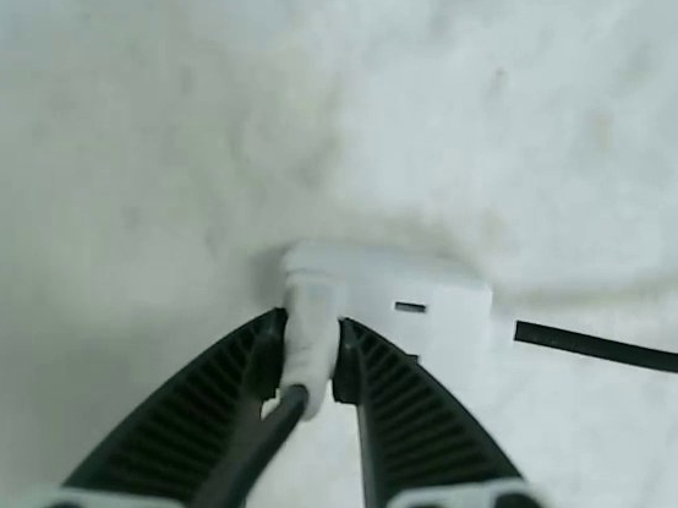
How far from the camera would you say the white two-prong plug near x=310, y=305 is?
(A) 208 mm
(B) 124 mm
B
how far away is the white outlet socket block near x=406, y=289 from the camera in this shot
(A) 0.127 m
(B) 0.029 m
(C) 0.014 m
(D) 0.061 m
A
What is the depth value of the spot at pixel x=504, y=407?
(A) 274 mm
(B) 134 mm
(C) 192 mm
B
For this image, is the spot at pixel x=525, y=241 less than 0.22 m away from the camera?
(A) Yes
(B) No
A
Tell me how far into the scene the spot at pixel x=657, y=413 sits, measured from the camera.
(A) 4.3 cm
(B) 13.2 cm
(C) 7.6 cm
B
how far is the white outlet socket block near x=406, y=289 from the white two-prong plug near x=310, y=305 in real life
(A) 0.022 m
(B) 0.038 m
A
